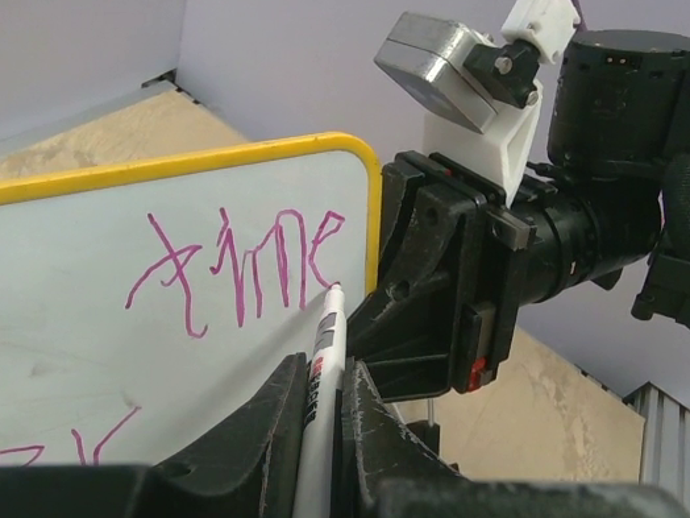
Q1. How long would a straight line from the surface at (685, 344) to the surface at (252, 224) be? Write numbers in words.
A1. Fifty-eight centimetres.

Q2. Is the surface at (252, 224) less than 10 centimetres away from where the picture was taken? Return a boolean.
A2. False

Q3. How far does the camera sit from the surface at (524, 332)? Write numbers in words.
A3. Sixty centimetres.

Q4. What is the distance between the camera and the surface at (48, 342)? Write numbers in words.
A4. Sixteen centimetres.

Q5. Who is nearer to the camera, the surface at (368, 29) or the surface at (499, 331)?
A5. The surface at (499, 331).

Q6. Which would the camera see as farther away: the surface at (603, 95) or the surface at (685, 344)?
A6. The surface at (685, 344).

